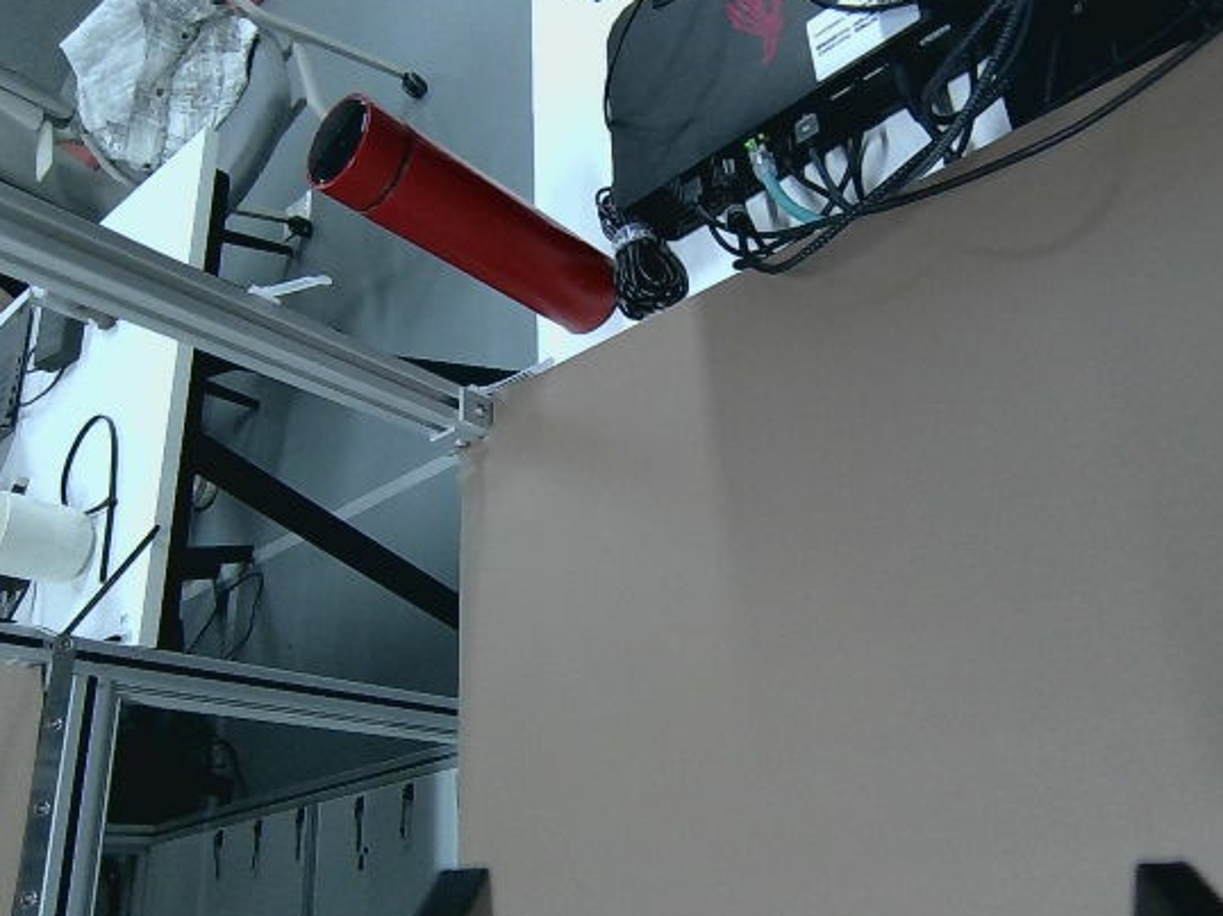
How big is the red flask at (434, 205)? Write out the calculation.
Actual size: about 24.2 cm
Edges: (319, 129), (607, 319)
Size in pixels = sqrt((607 - 319)^2 + (319 - 129)^2) = 345 px
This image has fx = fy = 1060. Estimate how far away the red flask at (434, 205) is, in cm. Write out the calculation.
Depth = focal length * actual size / size in pixels = 1060 * 24.2 / 345 = 74.4 cm
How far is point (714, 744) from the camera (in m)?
0.619
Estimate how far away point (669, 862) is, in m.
0.618
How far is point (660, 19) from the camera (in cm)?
75.2
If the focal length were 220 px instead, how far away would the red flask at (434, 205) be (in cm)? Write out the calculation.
Depth = focal length * actual size / size in pixels = 220 * 24.2 / 345 = 15.4 cm
